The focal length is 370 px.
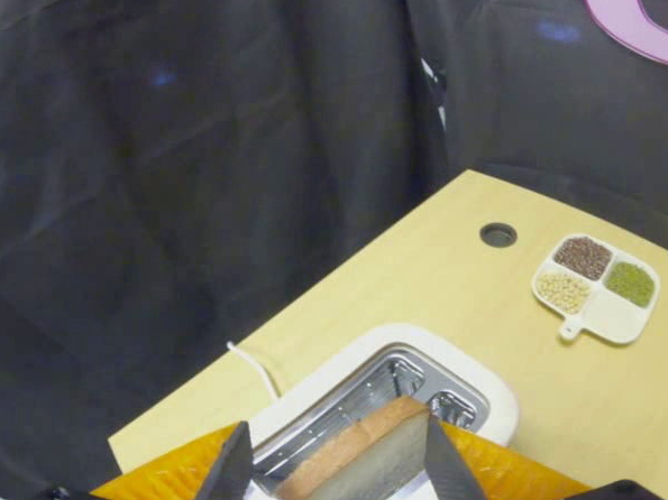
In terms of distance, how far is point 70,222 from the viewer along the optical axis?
0.515m

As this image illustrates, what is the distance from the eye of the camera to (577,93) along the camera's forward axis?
1.445 feet

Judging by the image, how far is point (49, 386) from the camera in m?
0.591

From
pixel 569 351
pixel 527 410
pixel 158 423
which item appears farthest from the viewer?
pixel 158 423

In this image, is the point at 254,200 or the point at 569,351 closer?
the point at 569,351

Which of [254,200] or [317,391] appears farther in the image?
[254,200]

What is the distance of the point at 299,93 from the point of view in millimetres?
611

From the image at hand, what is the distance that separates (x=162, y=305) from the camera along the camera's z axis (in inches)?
26.69

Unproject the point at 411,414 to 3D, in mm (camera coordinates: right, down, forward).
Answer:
(32, 76, 134)

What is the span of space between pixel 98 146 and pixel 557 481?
67.4 cm

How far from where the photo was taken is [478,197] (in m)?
0.605

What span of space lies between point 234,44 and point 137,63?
162 mm

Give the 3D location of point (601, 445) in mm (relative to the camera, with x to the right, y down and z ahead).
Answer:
(260, 209, 236)

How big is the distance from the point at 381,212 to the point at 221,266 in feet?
1.175

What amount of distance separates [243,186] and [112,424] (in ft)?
2.447

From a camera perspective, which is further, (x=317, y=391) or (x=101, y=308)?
(x=101, y=308)

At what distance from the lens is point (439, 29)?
0.538 metres

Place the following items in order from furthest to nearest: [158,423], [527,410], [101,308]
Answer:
[101,308] → [158,423] → [527,410]

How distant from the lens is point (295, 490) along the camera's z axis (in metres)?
0.115

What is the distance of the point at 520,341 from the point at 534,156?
42.3 centimetres

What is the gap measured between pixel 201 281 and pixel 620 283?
2.347 ft

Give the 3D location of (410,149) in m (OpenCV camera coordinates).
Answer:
(0.157, -0.245, 0.736)

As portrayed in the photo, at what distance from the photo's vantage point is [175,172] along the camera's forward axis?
0.584 m
